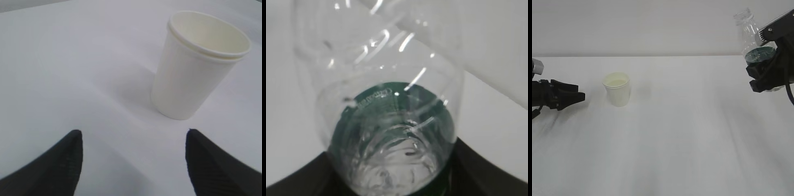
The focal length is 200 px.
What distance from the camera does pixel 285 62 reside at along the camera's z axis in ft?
1.117

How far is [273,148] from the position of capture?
25.4cm

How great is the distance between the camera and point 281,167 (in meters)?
0.245

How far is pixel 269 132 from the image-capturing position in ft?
0.862

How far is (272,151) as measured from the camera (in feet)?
0.824

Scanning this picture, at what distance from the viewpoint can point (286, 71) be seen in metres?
0.332

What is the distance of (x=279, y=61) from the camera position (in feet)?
1.106
